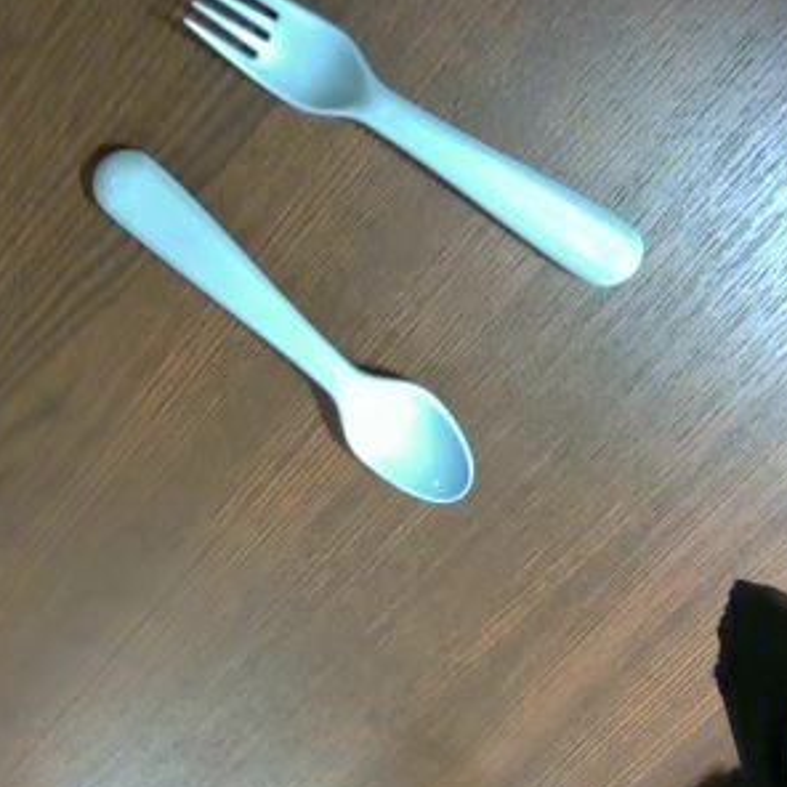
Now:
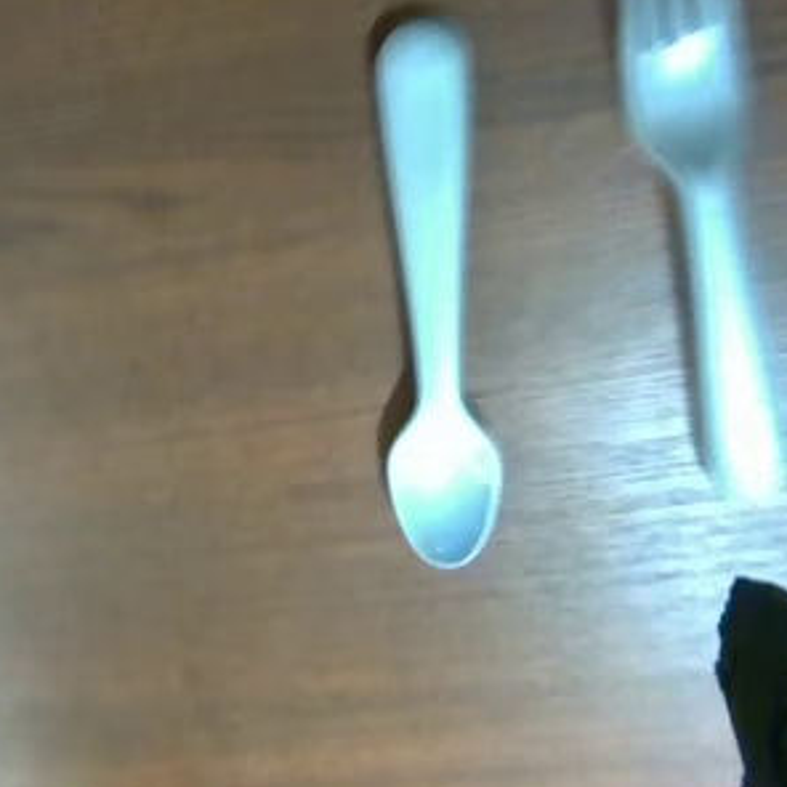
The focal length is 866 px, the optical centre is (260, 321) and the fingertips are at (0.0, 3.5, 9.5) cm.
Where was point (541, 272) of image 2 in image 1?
[332, 245]
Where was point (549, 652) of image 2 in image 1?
[614, 498]
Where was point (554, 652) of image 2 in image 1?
[617, 495]
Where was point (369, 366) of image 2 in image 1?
[284, 397]
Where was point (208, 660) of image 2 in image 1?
[378, 699]
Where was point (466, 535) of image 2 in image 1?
[457, 463]
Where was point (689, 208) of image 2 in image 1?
[379, 126]
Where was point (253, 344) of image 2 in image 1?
[196, 444]
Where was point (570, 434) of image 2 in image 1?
[464, 332]
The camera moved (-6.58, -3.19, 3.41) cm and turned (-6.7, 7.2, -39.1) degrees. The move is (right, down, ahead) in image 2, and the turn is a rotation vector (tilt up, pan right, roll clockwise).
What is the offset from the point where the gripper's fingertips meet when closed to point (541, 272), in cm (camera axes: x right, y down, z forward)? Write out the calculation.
Same point in image 1: (332, 245)
Lens distortion: small
With the camera's turn undone = (332, 245) rotated by (6.7, -7.2, 39.1) degrees = (297, 177)
Parallax in x = 297 - 541 = -244 px
Pixels from centre = 297 - 260 = 37 px
Depth = (focal length * move right - pixels from centre * move ahead) / parallax = (866 * (-6.58) - 37 * 3.41) / (-244) = (-5698.28 - 126.17) / (-244) = -5824.45 / (-244) = 23.9 cm
Right of the camera = (x - centre x) * depth / focal length = (541 - 260) * 23.9 / 866 = 7.8 cm
Down from the camera = (y - centre y) * depth / focal length = (272 - 321) * 23.9 / 866 = -1.4 cm
From the fingertips = (right, down, depth) - fingertips = (7.8, -1.4, 23.9) - (0.0, 3.5, 9.5) = (7.8, -4.9, 14.4) cm
Between the fingers? no
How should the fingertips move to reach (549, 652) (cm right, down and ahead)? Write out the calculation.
Same point in image 1: (614, 498)
Lens distortion: small
With the camera's turn undone = (614, 498) rotated by (6.7, -7.2, 39.1) degrees = (348, 535)
Parallax in x = 348 - 549 = -201 px
Pixels from centre = 348 - 260 = 88 px
Depth = (focal length * move right - pixels from centre * move ahead) / parallax = (866 * (-6.58) - 88 * 3.41) / (-201) = (-5698.28 - 300.08) / (-201) = -5998.36 / (-201) = 29.8 cm
Right of the camera = (x - centre x) * depth / focal length = (549 - 260) * 29.8 / 866 = 9.9 cm
Down from the camera = (y - centre y) * depth / focal length = (652 - 321) * 29.8 / 866 = 11.4 cm
From the fingertips = (right, down, depth) - fingertips = (9.9, 11.4, 29.8) - (0.0, 3.5, 9.5) = (9.9, 7.9, 20.3) cm
Between the fingers? no
